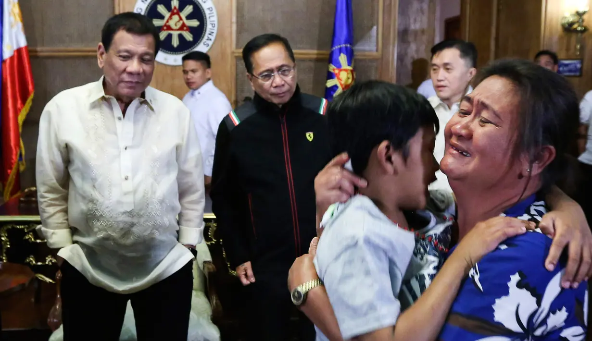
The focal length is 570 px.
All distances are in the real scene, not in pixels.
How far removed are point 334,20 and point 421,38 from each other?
5.62 ft

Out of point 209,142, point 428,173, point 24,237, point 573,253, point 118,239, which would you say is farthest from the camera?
point 209,142

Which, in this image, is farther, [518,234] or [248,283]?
[248,283]

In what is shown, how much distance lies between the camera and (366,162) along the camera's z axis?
1036mm

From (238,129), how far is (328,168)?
3.67 ft

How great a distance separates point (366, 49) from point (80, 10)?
2.46 m

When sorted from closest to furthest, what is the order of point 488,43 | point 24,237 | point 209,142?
point 24,237
point 209,142
point 488,43

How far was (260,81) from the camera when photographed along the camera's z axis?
2244 mm

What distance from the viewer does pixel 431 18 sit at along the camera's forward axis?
20.3 feet

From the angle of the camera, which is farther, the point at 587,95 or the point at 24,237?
the point at 587,95

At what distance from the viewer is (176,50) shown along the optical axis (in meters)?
4.83

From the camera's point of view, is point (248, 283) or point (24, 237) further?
point (24, 237)

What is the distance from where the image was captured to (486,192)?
38.9 inches

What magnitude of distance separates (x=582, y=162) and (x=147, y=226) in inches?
142

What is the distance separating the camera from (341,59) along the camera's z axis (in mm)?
4672

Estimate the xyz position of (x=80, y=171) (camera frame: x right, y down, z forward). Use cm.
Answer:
(-71, 0, 186)

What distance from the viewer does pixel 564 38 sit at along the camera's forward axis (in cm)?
551

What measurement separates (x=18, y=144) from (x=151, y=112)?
2.84 m

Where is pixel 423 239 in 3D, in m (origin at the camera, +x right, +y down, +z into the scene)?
(0.23, 0.12, 1.02)

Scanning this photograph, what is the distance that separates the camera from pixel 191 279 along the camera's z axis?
6.66 ft

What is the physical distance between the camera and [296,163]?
216 cm

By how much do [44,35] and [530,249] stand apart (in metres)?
4.77

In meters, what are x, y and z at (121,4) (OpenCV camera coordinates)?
(-1.46, -1.39, 4.72)
